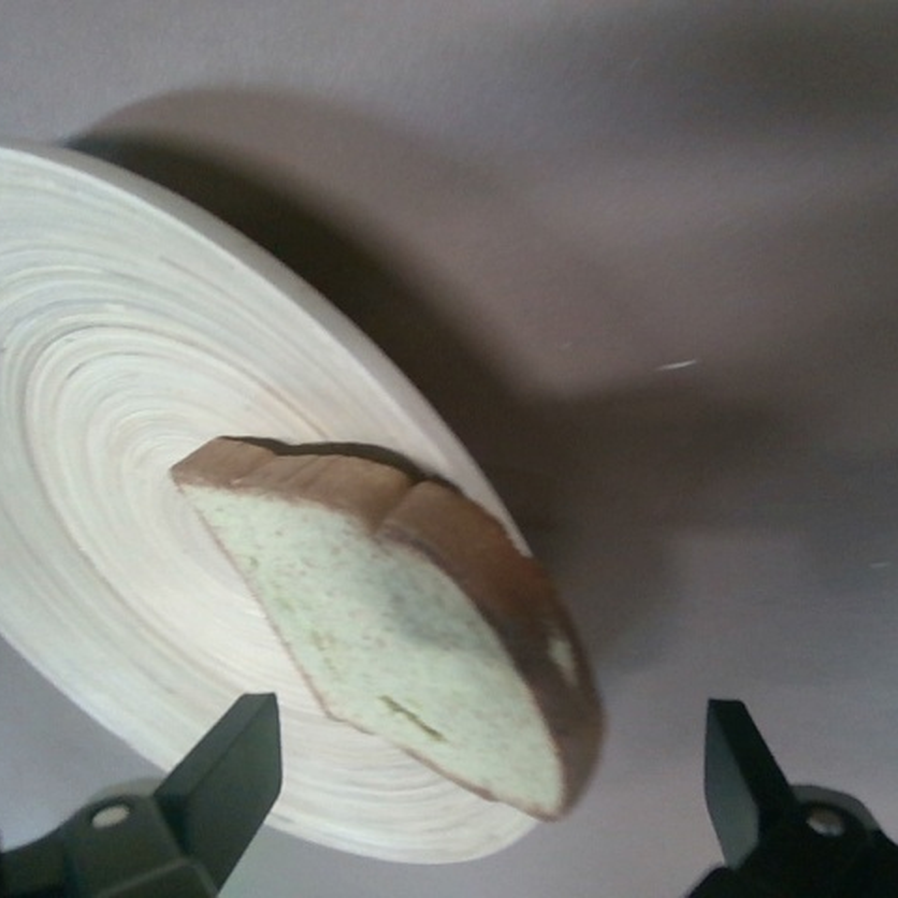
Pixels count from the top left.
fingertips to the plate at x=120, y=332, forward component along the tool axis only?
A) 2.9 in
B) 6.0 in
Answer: A) 2.9 in
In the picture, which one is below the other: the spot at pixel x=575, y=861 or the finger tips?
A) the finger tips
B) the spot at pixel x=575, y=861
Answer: B) the spot at pixel x=575, y=861
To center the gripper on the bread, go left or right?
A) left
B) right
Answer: A) left
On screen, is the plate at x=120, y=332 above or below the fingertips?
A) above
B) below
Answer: A) above
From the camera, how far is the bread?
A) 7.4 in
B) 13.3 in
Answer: A) 7.4 in
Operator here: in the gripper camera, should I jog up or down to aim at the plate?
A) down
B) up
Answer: B) up
